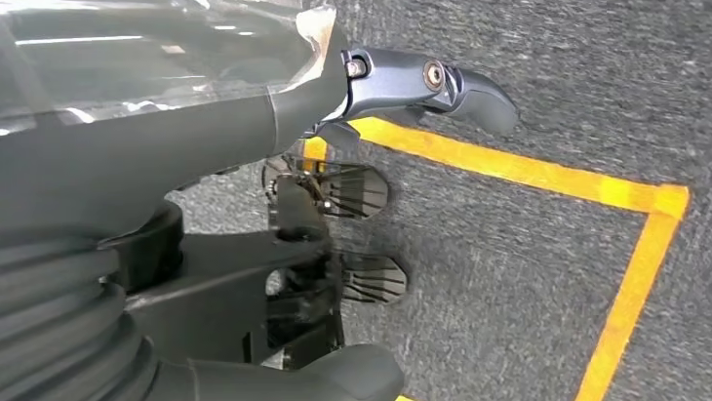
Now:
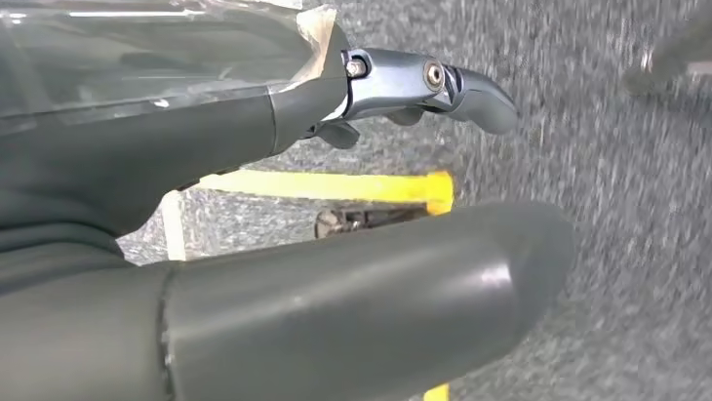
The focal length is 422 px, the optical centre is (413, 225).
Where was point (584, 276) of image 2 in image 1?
[546, 267]
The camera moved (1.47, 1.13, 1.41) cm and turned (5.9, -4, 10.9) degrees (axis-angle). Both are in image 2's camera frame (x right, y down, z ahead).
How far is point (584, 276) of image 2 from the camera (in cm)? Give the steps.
Same point in image 1: (546, 267)
Lens distortion: small
With the camera's turn undone = (546, 267) rotated by (-5.9, 4, -10.9) degrees = (591, 283)
Shift in x = 591 - 584 = 7 px, too small to triangulate
Estimated depth ~ 63.1 cm
